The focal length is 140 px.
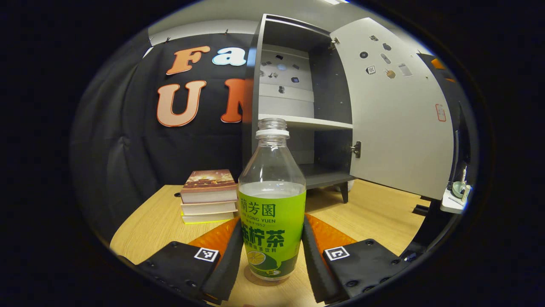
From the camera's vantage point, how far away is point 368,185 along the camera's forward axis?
2.058 feet

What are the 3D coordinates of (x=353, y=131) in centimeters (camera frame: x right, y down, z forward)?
(28.4, -9.4, 41.1)

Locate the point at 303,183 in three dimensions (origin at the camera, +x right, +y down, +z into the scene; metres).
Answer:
(0.026, 0.026, 0.107)

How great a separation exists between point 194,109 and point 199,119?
0.260 feet

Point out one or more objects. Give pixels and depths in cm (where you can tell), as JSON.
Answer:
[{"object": "stickers", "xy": [370, 69]}, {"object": "bottle", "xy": [272, 171], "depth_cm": 10.2}, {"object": "coaster", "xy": [255, 279]}, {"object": "cabinet door", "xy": [400, 128]}]

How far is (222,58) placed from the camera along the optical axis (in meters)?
0.664

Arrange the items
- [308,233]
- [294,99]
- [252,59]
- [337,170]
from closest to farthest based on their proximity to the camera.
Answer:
1. [308,233]
2. [252,59]
3. [337,170]
4. [294,99]

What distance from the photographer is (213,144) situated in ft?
2.387

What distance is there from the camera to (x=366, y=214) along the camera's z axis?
350mm

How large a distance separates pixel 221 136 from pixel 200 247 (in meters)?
0.735

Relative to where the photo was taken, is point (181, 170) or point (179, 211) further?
point (181, 170)

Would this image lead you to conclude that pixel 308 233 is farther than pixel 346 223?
No

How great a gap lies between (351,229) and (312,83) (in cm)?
81.7

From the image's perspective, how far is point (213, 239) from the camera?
0.083 meters

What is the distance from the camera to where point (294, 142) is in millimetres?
640

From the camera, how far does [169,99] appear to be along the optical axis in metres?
0.600

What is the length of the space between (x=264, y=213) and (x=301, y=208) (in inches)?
1.27

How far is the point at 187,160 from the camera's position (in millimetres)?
705
